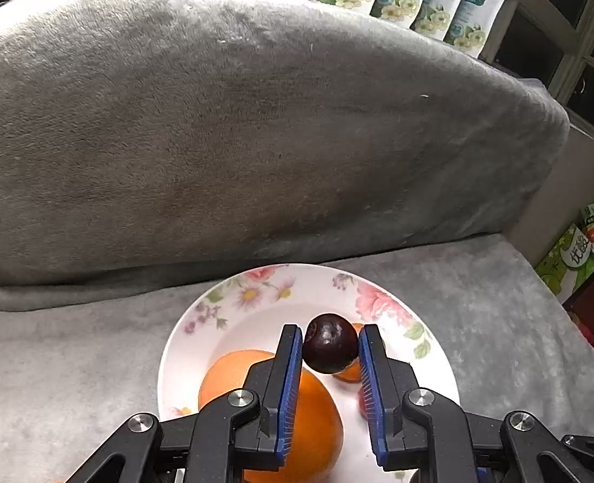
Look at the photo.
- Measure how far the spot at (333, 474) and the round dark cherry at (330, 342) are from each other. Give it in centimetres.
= 10.5
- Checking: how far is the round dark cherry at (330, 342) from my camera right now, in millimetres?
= 115
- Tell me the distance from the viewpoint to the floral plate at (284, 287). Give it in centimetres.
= 22.4
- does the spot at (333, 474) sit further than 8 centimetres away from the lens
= Yes.
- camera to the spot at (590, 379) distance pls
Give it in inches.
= 8.8
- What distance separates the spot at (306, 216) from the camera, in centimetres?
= 23.3
